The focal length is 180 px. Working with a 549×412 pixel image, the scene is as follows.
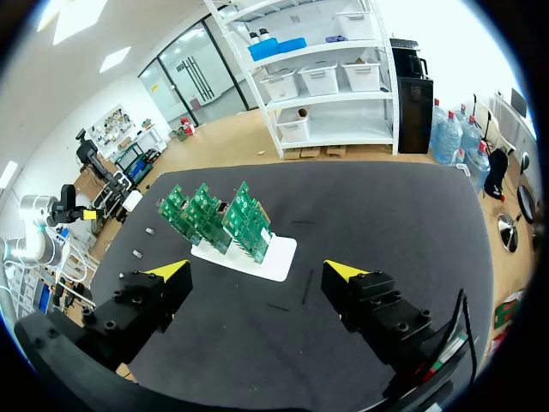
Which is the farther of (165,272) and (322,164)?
(322,164)

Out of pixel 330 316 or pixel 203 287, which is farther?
pixel 203 287

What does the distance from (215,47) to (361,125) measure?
9.654 ft

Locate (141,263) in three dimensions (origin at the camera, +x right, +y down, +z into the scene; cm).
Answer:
(-35.6, 18.7, 41.8)

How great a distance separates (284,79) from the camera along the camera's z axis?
47.64 inches

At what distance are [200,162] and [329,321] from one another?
2.585m

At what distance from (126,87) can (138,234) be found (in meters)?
4.553

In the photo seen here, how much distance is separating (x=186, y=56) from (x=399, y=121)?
385.8 centimetres

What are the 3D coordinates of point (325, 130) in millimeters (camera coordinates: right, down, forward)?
(602, -667, 1591)

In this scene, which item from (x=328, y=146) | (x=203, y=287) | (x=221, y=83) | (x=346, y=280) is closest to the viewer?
(x=346, y=280)

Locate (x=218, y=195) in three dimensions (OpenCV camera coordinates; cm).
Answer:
(-12.4, -1.3, 49.1)

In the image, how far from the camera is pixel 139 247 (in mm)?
472

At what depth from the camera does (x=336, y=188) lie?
1.151 ft

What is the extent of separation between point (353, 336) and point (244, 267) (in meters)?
0.216

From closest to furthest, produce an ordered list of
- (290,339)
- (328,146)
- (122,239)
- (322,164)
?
1. (290,339)
2. (322,164)
3. (122,239)
4. (328,146)

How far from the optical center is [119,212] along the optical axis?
196.1cm

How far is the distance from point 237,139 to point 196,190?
7.062 feet

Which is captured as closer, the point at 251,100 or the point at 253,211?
the point at 253,211

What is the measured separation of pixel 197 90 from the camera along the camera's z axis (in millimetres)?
3268

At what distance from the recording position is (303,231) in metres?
0.317

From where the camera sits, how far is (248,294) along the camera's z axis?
27.0 cm

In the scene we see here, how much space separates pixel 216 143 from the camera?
2.705 metres

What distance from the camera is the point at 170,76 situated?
303.0 cm
